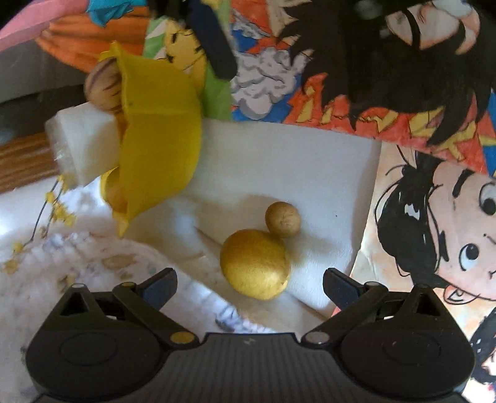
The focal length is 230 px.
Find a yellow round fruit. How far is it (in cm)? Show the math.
Position in the image: (255, 266)
Opposite edges: (220, 257), (289, 270)
Span in pixels = sqrt((289 - 220)^2 + (270 - 257)^2) = 70 px
Actual span ≈ 5.7 cm
Depth = focal length * actual span / span in pixels = 230 * 5.7 / 70 = 18.7 cm
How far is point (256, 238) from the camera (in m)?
0.177
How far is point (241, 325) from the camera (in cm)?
13.9
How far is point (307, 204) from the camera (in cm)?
16.3
